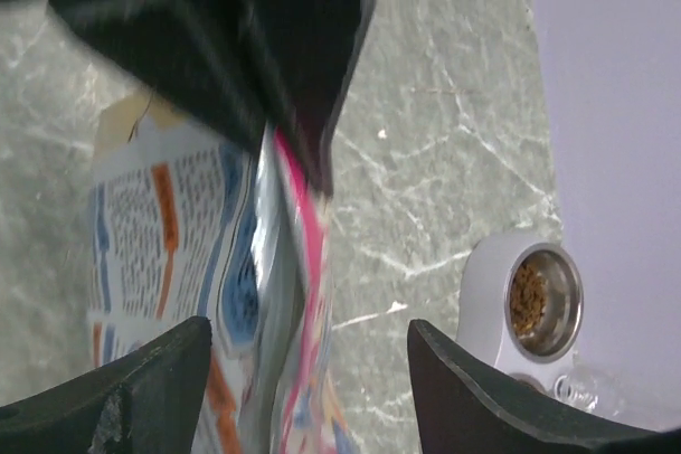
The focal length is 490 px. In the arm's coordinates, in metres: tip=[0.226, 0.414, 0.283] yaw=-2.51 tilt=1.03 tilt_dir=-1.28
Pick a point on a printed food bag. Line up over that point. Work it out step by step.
Printed food bag: pixel (209, 218)
Spot straight below the gripper: (156, 309)
Gap right in the picture ≈ -0.020 m (measured in the arm's xy plane; from this camera angle, the point appears right of the landing spot)
Gap up in the picture ≈ 0.039 m
Picture right, in the arm's axes = (cos(yaw), sin(yaw)) = (cos(-2.51), sin(-2.51)) = (-0.807, -0.590)
Picture up, in the arm's axes = (-sin(yaw), cos(yaw)) = (0.590, -0.807)
Move = gap right × picture right + gap up × picture up = -0.020 × (-0.807, -0.590) + 0.039 × (0.590, -0.807) = (0.039, -0.020) m
Goal = tip + move = (0.226, 0.414) + (0.039, -0.020) = (0.265, 0.394) m
Distance to move = √(0.039² + (-0.020)²) = 0.044 m
Lined up before moving (within 0.02 m)? 0.044 ≥ 0.02, so no
